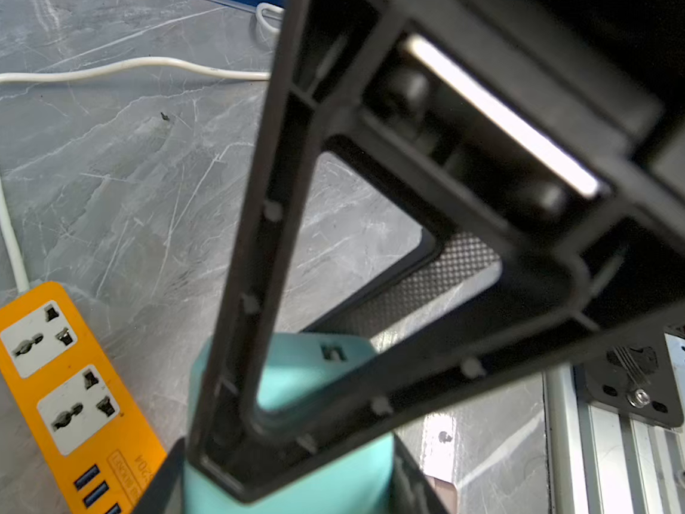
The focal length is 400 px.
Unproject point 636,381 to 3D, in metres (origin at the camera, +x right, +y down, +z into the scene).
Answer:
(0.211, 0.083, 0.332)

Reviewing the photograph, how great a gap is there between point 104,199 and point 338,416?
314 millimetres

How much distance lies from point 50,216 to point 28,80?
0.160 m

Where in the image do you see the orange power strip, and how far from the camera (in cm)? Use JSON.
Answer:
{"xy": [74, 405], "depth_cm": 21.4}

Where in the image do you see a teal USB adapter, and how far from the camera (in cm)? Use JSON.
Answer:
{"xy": [288, 503], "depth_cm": 8.0}

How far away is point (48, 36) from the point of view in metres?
0.378

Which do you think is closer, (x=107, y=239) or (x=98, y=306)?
(x=98, y=306)

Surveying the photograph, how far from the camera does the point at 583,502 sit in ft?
0.952

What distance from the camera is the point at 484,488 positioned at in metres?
0.277

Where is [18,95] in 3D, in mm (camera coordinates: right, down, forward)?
(-307, -143, 335)

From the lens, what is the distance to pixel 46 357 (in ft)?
0.720

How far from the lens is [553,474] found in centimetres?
29.3

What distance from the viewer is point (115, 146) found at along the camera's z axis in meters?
0.333

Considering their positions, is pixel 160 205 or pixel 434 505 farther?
pixel 160 205

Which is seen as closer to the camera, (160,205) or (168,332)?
(168,332)

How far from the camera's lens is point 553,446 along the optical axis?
30.2 cm

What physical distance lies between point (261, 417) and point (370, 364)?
0.071ft

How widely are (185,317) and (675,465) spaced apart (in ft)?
1.153

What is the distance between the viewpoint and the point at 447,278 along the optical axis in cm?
10.8
